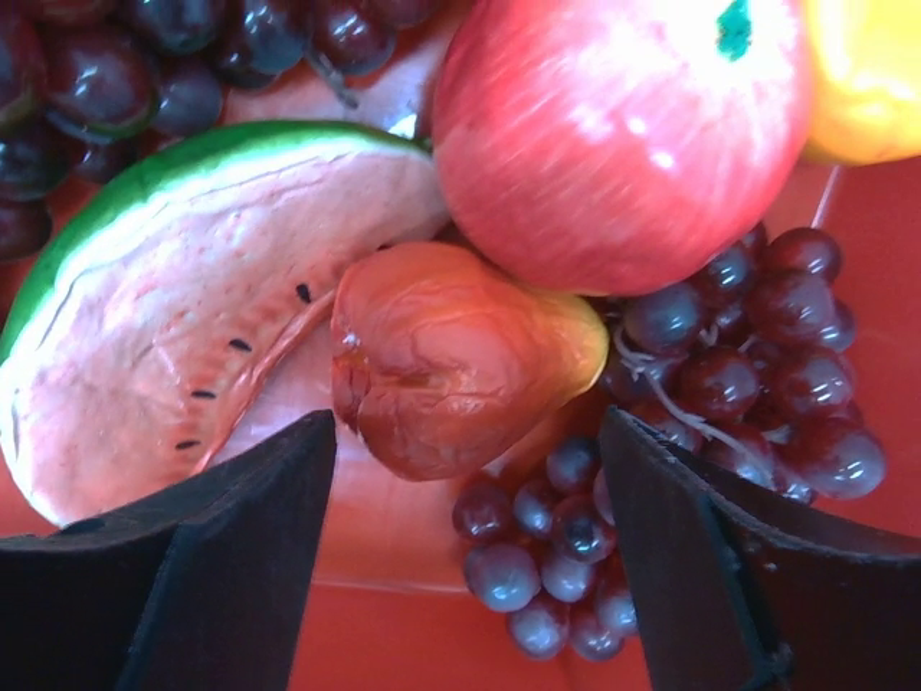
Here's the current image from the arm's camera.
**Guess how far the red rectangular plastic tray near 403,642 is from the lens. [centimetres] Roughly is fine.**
Depth: 18 cm.

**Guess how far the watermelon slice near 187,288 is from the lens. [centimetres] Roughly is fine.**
Depth: 13 cm.

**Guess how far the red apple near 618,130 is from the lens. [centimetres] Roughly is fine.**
Depth: 10 cm.

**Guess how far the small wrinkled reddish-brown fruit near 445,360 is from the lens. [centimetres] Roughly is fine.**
Depth: 12 cm.

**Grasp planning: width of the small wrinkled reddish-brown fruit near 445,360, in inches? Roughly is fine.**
roughly 2 in

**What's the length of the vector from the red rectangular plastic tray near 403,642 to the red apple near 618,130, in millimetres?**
Roughly 165 mm.

